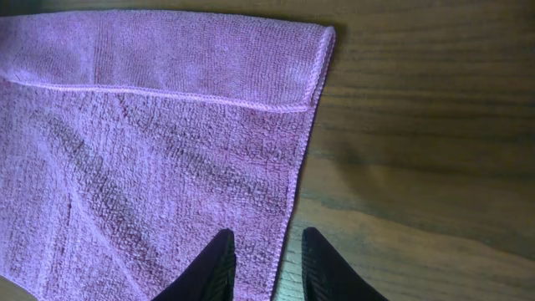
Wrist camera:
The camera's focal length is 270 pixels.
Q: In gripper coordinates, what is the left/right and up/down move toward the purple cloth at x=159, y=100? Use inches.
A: Left 3.0 inches / up 0.9 inches.
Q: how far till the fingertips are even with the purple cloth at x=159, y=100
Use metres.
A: About 0.118 metres.
